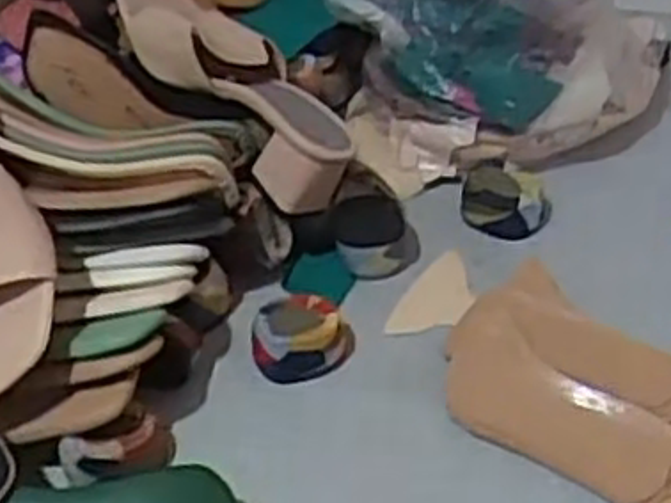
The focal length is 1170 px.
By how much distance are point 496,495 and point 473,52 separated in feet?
1.038

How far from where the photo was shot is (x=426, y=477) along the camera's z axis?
0.718 metres

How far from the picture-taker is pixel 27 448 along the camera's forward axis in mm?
730

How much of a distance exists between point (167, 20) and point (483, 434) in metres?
0.365

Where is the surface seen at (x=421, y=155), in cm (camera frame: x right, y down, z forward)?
(6.6, -7.3, 88.7)

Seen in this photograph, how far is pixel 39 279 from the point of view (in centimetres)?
70.1

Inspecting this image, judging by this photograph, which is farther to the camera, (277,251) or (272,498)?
(277,251)

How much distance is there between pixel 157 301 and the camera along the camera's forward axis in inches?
29.60

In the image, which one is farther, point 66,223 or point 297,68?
point 297,68

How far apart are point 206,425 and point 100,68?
26.4 centimetres

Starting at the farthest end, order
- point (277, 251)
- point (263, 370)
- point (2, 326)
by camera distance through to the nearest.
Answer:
1. point (277, 251)
2. point (263, 370)
3. point (2, 326)

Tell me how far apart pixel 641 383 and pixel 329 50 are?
0.368 m

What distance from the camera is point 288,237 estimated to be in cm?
84.4

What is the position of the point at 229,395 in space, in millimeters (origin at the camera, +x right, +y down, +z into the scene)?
(-69, 95, 784)

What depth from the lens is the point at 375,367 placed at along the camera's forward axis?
0.781 m

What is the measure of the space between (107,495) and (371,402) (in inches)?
7.28

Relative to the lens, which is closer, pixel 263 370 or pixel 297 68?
pixel 263 370

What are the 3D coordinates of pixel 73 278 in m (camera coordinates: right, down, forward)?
(-0.170, 0.017, 0.775)

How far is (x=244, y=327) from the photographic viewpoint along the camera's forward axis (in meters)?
0.807

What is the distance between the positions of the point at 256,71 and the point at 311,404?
0.243m

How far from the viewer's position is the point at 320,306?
0.783 metres

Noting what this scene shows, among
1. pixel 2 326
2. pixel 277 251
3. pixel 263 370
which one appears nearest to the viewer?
pixel 2 326

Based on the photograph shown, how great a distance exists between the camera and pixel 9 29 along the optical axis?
0.921 meters
